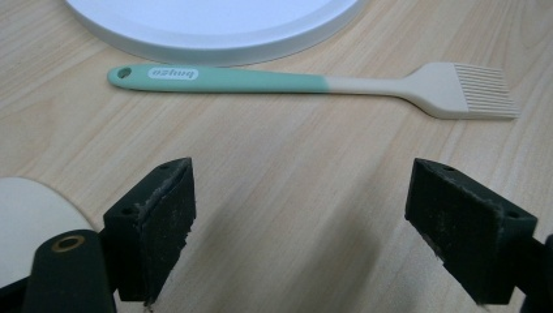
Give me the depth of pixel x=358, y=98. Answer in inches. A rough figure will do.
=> 6 inches
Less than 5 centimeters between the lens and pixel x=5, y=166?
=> No
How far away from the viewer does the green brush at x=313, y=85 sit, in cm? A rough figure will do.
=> 14 centimeters
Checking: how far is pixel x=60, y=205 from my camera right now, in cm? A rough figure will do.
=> 12 centimeters
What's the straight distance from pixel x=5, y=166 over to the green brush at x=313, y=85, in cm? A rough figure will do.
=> 14 centimeters
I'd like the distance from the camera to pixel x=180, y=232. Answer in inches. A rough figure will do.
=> 3 inches
